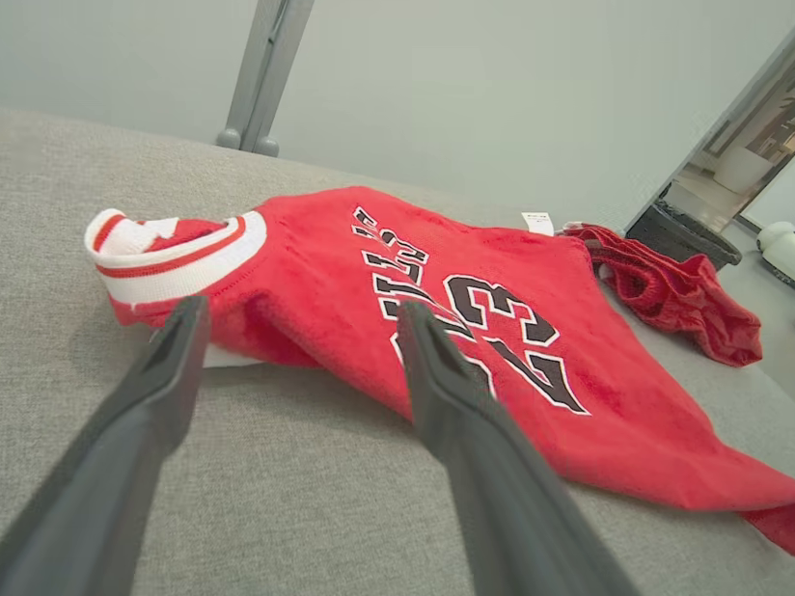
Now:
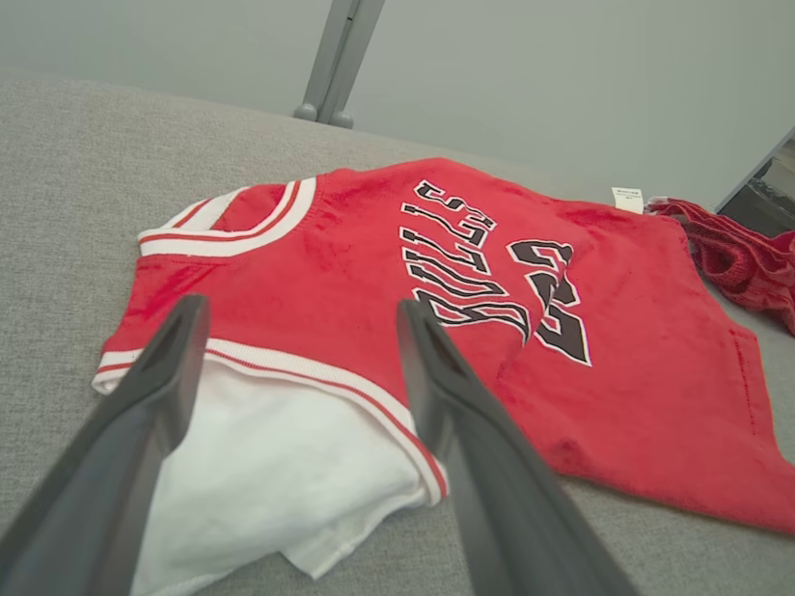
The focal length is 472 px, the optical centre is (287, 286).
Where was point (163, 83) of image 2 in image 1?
[74, 105]
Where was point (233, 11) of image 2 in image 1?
[147, 32]
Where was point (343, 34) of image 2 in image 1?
[265, 59]
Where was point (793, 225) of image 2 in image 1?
[694, 242]
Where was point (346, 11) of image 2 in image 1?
[267, 35]
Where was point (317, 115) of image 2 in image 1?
[241, 141]
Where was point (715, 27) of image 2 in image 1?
[616, 59]
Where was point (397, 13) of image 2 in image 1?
[317, 40]
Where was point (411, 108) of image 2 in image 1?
[336, 134]
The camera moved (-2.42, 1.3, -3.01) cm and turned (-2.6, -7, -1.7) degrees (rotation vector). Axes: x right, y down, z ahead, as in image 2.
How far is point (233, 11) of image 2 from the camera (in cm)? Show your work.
Same point in image 1: (147, 32)
Lens distortion: small
With the camera's turn undone = (147, 32) rotated by (2.6, 7, 1.7) degrees = (213, 8)
Parallax in x = 213 - 233 = -20 px
Pixels from centre = 213 - 287 = -74 px
Depth = (focal length * move right - pixels from centre * move ahead) / parallax = (472 * (-2.42) - (-74) * (-3.01)) / (-20) = (-1142.24 - 222.74) / (-20) = -1364.98 / (-20) = 68.2 cm
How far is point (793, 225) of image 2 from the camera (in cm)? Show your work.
Same point in image 1: (694, 242)
Lens distortion: too large to triangulate
Estimated depth ≈ 95.6 cm
